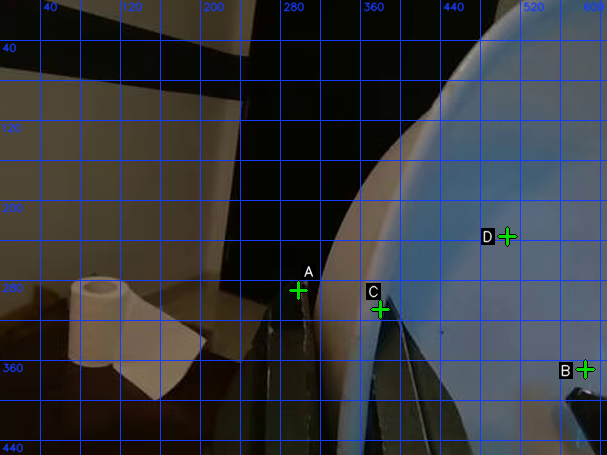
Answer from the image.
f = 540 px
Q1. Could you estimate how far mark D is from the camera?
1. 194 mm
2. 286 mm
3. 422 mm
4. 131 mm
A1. 4.

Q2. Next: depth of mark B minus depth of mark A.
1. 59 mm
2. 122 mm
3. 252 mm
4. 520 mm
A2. 1.

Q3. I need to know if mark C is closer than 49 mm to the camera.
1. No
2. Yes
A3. 1.

